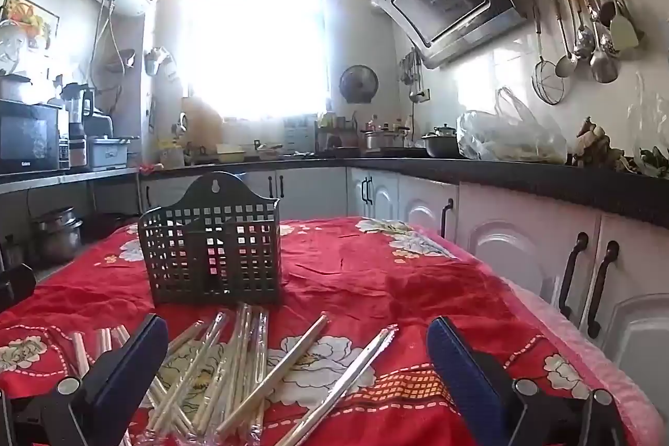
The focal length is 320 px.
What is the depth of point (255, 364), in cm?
26.2
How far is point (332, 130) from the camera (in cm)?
222.2
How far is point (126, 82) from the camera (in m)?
1.838
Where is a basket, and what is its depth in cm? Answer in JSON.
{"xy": [213, 246], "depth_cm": 37.7}
